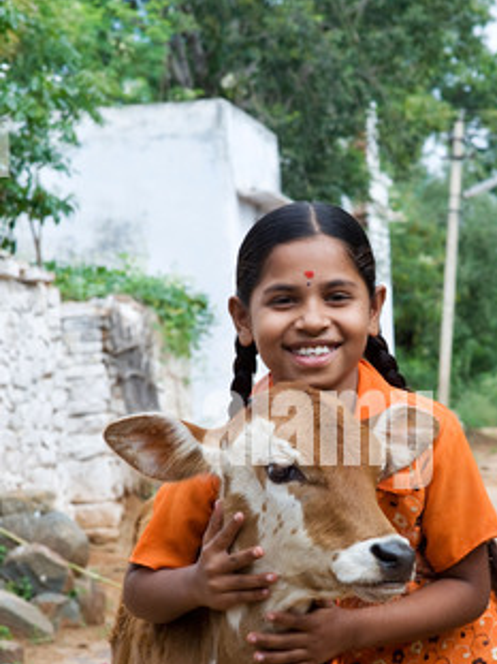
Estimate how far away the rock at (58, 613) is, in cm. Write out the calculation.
Edge pixels: (46, 592), (76, 627)
True size ≈ 28.9 cm
Apparent size = √((76 − 46)² + (627 − 592)²) = 46 px
Focal length ≈ 1320 px
Depth = focal length × true size / apparent size = 1320 × 28.9 / 46 = 829.3 cm
